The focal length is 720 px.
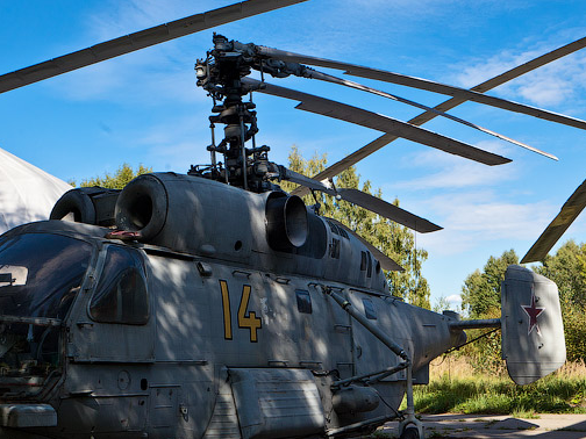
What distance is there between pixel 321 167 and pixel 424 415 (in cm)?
2384

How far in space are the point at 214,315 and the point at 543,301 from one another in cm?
622

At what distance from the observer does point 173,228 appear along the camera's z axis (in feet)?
24.2

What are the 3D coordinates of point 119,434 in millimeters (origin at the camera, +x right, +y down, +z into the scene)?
(-1535, 1902, 6206)

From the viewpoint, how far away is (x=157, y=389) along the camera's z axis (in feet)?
21.6

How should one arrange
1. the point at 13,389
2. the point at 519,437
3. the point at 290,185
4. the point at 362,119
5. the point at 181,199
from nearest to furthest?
the point at 13,389, the point at 181,199, the point at 362,119, the point at 519,437, the point at 290,185

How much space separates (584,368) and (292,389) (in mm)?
16905

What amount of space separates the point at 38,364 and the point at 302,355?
3600 mm

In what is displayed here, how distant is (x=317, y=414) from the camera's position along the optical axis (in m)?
8.21

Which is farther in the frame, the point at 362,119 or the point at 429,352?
the point at 429,352

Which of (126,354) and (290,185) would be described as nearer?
(126,354)

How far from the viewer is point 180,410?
6.76 meters

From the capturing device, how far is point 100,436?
6.13 m

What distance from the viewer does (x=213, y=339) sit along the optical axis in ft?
24.2

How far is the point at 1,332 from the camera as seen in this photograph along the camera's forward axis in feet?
18.8

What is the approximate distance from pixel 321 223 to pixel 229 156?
1.61 meters

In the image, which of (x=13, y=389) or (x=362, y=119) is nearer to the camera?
(x=13, y=389)

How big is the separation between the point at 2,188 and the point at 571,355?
18.5m

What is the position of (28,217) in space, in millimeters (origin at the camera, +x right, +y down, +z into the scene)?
(-5928, -39, 15891)

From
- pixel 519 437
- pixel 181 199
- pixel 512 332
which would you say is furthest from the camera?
pixel 519 437

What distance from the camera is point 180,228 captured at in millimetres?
7455

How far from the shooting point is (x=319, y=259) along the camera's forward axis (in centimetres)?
974

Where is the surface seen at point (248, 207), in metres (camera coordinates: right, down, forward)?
(-0.53, -0.14, 8.43)
